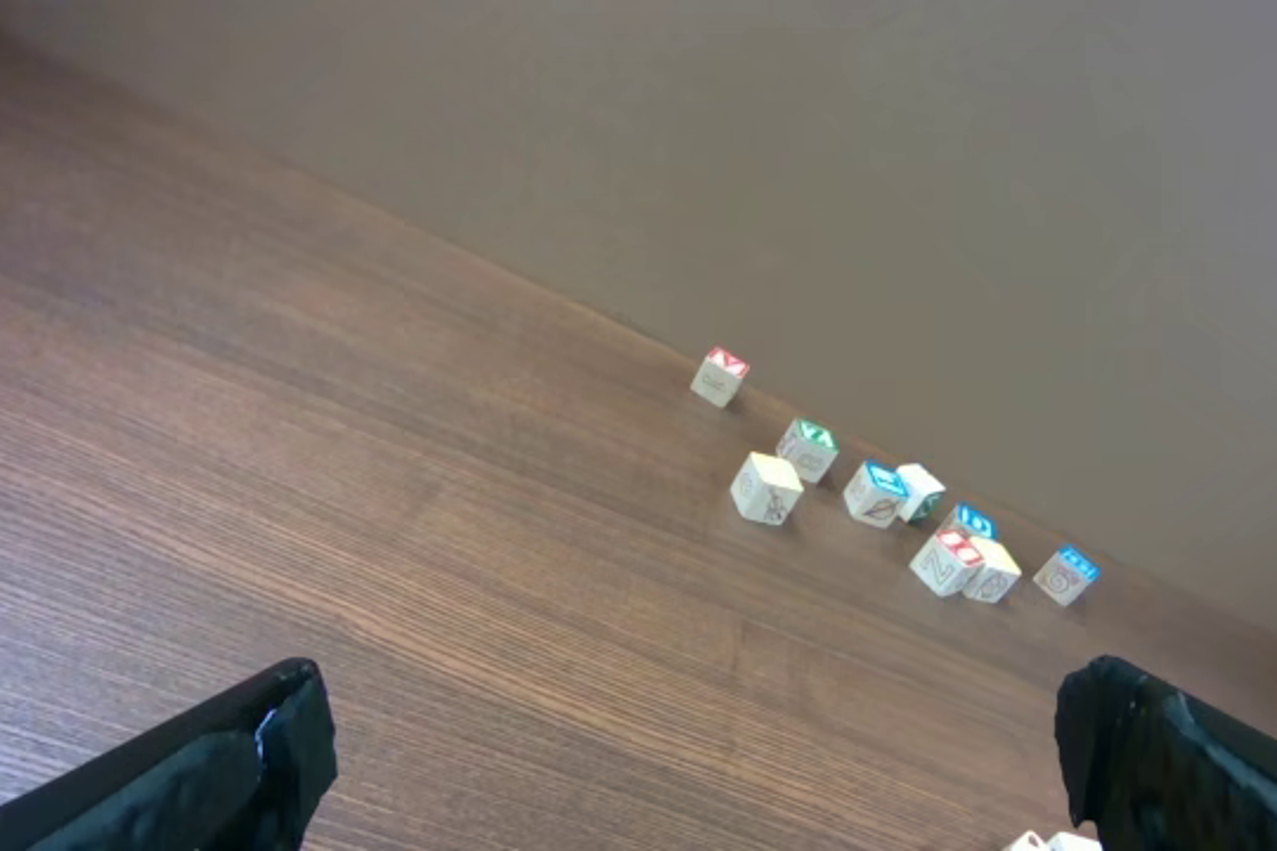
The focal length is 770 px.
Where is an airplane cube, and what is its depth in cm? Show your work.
Position in the image: (873, 492)
Edges: (858, 521), (889, 471)
Size in pixels = sqrt((889 - 858)^2 + (521 - 471)^2) = 59 px
True size ≈ 4.1 cm
Distance from the camera = focal length * true size / size in pixels = 770 * 4.1 / 59 = 53.5 cm
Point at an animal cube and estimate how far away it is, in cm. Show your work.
Position in the image: (767, 485)
Edges: (747, 519), (784, 459)
Size in pixels = sqrt((784 - 747)^2 + (519 - 459)^2) = 70 px
True size ≈ 4.4 cm
Distance from the camera = focal length * true size / size in pixels = 770 * 4.4 / 70 = 48.4 cm
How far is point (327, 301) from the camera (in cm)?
45.0
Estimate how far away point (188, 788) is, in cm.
6.9
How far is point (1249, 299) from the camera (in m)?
0.579
